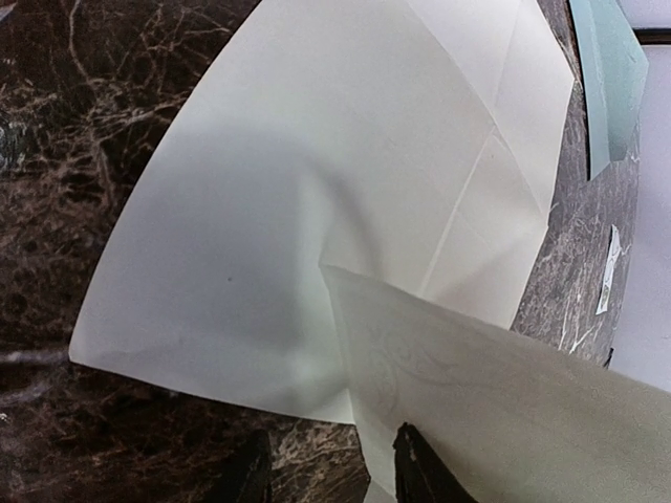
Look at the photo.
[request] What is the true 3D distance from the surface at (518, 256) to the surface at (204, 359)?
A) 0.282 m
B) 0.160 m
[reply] B)
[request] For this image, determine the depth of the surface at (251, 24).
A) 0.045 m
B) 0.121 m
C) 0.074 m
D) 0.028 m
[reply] C)
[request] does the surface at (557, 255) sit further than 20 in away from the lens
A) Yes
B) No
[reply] B)
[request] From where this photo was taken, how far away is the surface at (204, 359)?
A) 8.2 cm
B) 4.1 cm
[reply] A)
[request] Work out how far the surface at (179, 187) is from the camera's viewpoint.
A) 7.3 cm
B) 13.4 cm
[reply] A)
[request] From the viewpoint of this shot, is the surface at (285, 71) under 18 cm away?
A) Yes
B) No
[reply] A)
